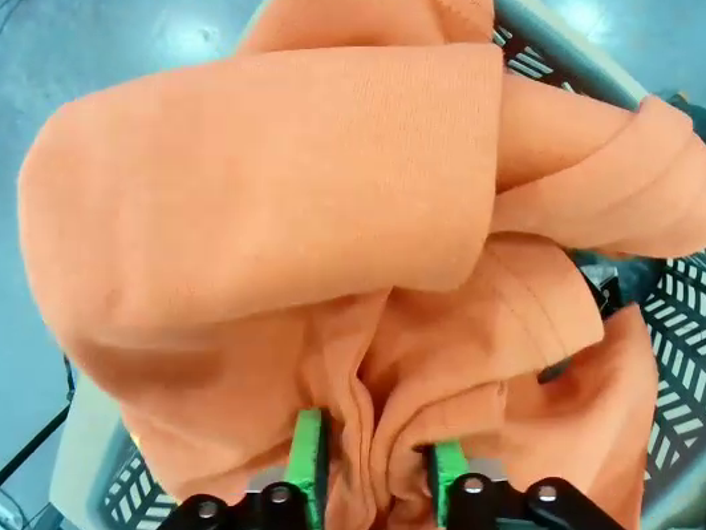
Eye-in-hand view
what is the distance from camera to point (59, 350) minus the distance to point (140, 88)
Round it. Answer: 130 centimeters
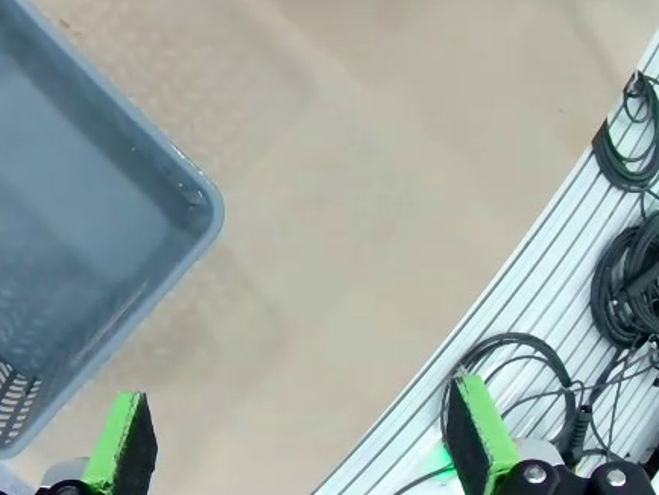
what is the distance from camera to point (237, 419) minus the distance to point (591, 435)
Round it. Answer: -30 centimeters
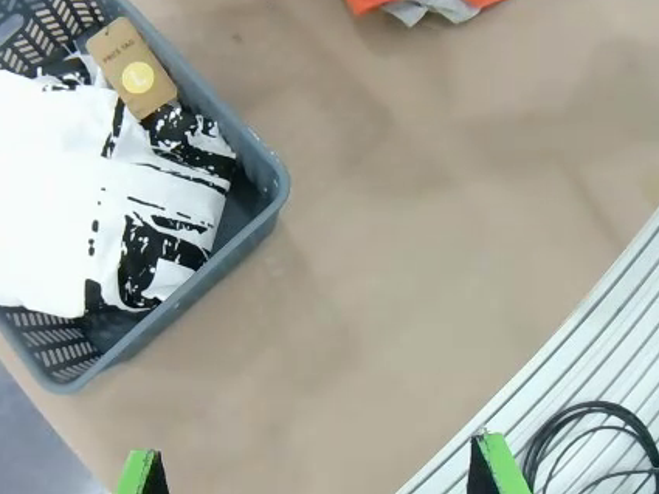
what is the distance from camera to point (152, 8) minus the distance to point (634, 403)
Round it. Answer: -12 centimeters
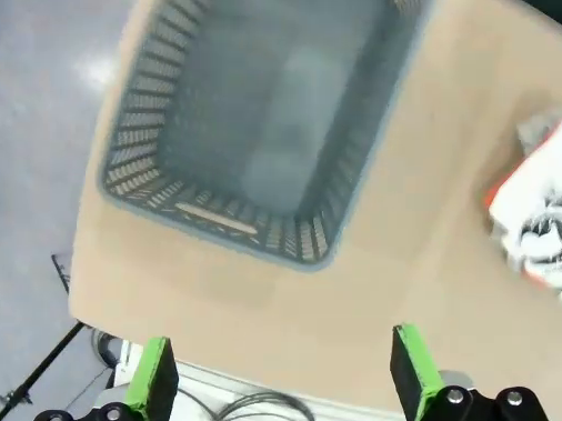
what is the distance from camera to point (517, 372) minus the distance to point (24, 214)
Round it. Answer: -91 centimeters
